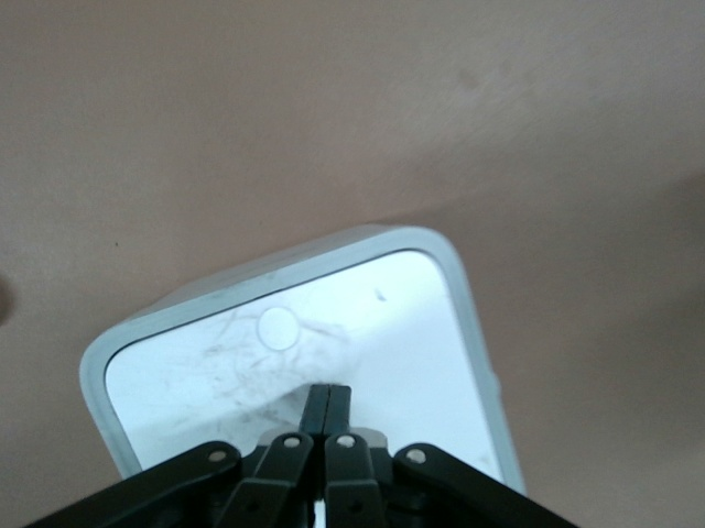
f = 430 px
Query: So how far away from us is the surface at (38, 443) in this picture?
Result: 0.262 metres
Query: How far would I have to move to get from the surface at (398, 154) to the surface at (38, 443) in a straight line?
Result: 0.288 metres
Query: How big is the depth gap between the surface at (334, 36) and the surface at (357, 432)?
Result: 0.117 metres
